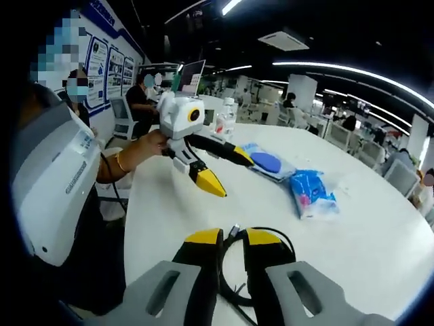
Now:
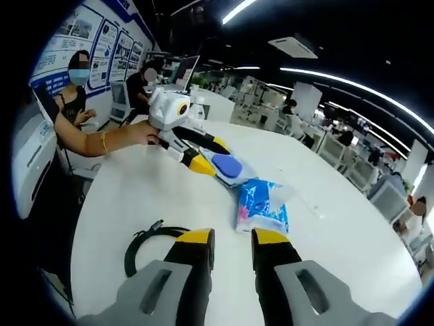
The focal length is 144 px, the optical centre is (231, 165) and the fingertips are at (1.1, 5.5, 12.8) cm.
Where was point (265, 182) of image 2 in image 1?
[310, 171]
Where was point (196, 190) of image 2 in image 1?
[247, 190]
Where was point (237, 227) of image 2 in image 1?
[301, 214]
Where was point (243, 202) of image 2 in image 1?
[300, 192]
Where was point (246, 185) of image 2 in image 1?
[295, 176]
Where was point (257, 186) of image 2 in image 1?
[307, 175]
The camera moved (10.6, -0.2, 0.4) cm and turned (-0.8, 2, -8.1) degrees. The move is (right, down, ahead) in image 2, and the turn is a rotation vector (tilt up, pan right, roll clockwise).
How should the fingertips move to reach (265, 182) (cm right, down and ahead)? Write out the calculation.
In image 1: (310, 171)
Lens distortion: too large to triangulate
Depth by eye ≈ 31.9 cm
Right of the camera ≈ 7.8 cm
Down from the camera ≈ 3.8 cm
From the fingertips = (right, down, depth) - fingertips = (7.8, 3.8, 31.9) - (1.1, 5.5, 12.8) = (6.7, -1.7, 19.1) cm
Between the fingers? no
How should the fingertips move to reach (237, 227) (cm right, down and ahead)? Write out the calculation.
In image 1: (301, 214)
Lens distortion: too large to triangulate
Depth by eye ≈ 25.3 cm
Right of the camera ≈ 1.1 cm
Down from the camera ≈ 11.5 cm
From the fingertips = (right, down, depth) - fingertips = (1.1, 11.5, 25.3) - (1.1, 5.5, 12.8) = (0.0, 6.0, 12.5) cm
Between the fingers? no
